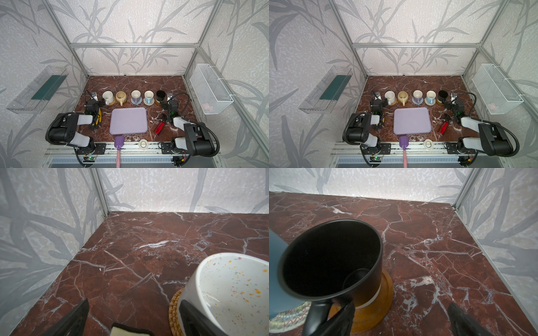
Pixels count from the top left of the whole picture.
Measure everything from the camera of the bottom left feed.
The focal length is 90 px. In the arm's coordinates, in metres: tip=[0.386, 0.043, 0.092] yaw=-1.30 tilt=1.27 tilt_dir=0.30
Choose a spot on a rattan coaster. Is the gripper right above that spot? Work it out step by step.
Rattan coaster: pixel (174, 311)
Spot straight below the gripper: (138, 325)
Offset right in the image ~ 0.056 m
Offset up in the image ~ 0.010 m
Image right, in the arm's axes = (cos(yaw), sin(yaw)) = (cos(-1.30), sin(-1.30)) = (0.267, -0.964)
Image up, in the arm's axes = (-sin(yaw), cos(yaw)) = (0.964, 0.267)
Move = offset right * image right + offset up * image up = 0.056 * (0.267, -0.964) + 0.010 * (0.964, 0.267) = (0.025, -0.051) m
New position = tip + move = (0.386, 0.043) + (0.025, -0.051) = (0.411, -0.008) m
Length of the move = sqrt(0.025**2 + (-0.051)**2) = 0.057 m
Lined up (within 0.02 m)? 0.057 >= 0.02, so no
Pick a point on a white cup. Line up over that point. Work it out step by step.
White cup: pixel (233, 291)
Spot straight below the gripper: (138, 325)
Offset right in the image ~ 0.124 m
Offset up in the image ~ 0.018 m
Image right, in the arm's axes = (cos(yaw), sin(yaw)) = (cos(-1.30), sin(-1.30)) = (0.267, -0.964)
Image up, in the arm's axes = (-sin(yaw), cos(yaw)) = (0.964, 0.267)
Move = offset right * image right + offset up * image up = 0.124 * (0.267, -0.964) + 0.018 * (0.964, 0.267) = (0.050, -0.115) m
New position = tip + move = (0.386, 0.043) + (0.050, -0.115) = (0.436, -0.072) m
Length of the move = sqrt(0.050**2 + (-0.115)**2) = 0.125 m
Lined up to begin with (within 0.02 m)? 0.125 >= 0.02, so no
